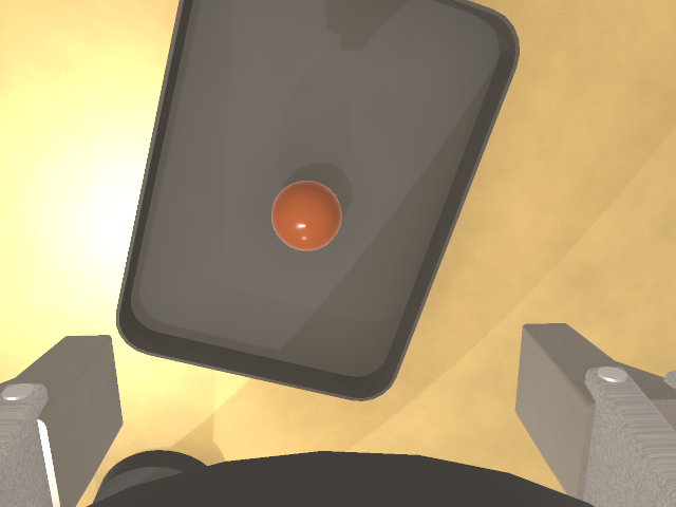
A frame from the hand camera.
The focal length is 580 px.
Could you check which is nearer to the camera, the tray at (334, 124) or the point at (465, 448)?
the tray at (334, 124)
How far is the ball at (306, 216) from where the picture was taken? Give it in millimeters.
about 308 mm
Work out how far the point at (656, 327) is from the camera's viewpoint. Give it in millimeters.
about 397 mm
